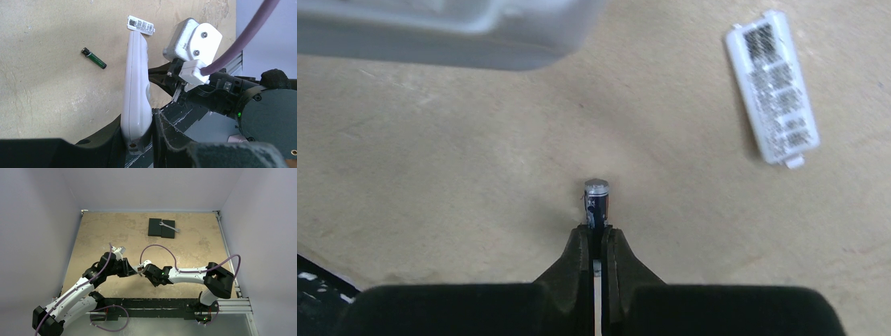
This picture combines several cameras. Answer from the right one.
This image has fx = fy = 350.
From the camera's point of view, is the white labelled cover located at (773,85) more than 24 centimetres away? No.
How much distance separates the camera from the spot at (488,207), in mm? 153 millimetres.
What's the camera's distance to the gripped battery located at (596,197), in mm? 139 millimetres.
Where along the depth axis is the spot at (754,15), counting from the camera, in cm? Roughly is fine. 13 centimetres.
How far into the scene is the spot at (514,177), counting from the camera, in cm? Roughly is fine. 15 centimetres.
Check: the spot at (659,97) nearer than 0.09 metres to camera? No.
